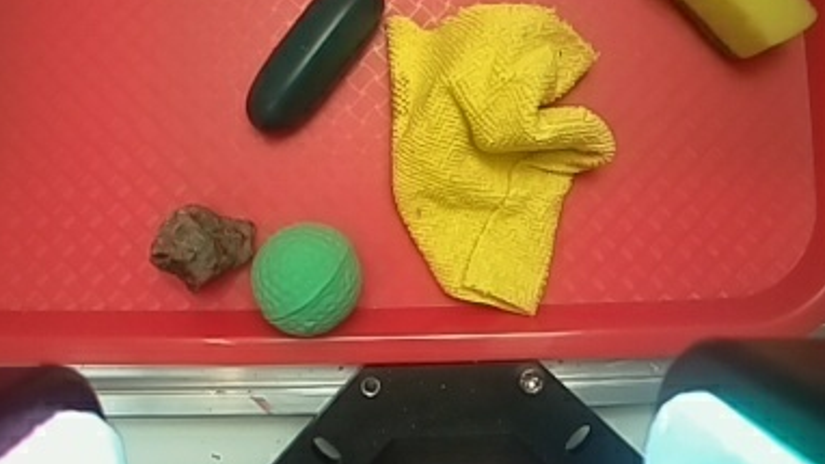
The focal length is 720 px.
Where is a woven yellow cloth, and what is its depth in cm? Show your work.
Location: (489, 158)
Edges: (497, 4), (510, 308)
Span in pixels = √((510 − 497)² + (308 − 4)²) = 304 px
Real span ≈ 11.4 cm
Depth = focal length × real span ÷ span in pixels = 720 × 11.4 ÷ 304 = 27.0 cm
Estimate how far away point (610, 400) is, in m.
0.279
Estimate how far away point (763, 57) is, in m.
0.283
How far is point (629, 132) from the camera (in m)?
0.284
